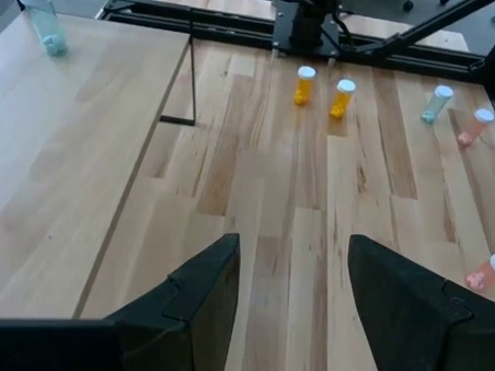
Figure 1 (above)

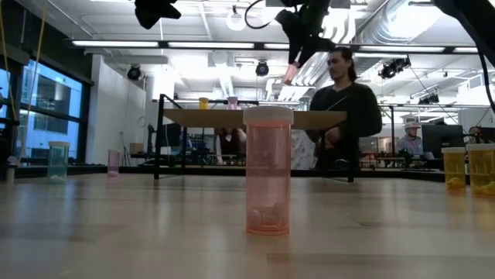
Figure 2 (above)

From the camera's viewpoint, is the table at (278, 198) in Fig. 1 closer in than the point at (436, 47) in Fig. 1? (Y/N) Y
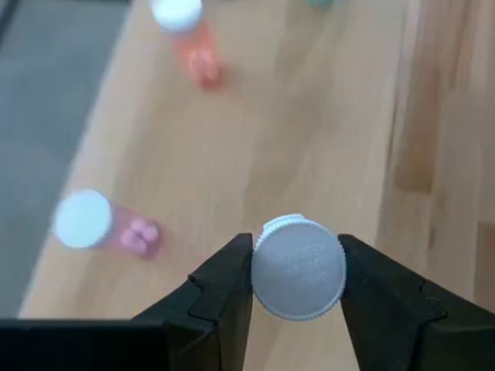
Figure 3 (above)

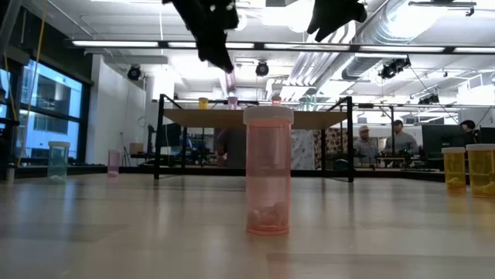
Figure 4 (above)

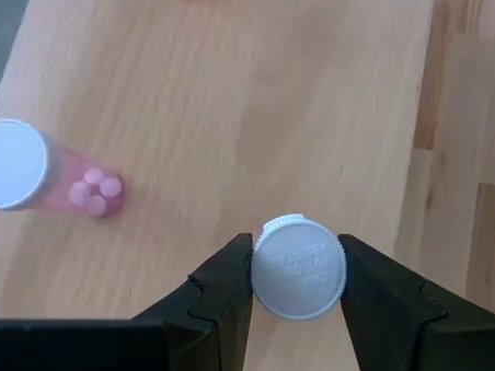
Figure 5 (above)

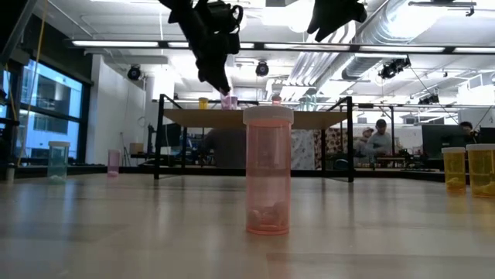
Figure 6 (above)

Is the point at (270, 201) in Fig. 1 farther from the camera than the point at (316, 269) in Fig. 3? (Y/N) Y
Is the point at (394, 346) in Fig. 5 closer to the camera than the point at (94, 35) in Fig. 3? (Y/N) Y
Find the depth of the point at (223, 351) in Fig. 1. 3.3 inches
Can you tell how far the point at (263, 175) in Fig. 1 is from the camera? 19.7 inches
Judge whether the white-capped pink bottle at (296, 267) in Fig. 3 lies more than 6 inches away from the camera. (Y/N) N
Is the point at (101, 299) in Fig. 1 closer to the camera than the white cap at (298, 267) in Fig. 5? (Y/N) N
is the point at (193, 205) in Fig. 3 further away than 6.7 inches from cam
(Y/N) Y
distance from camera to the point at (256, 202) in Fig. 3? 8.3 inches
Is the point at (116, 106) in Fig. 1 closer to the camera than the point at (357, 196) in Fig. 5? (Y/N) N
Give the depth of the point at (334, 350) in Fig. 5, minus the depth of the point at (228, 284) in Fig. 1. 2.5 inches
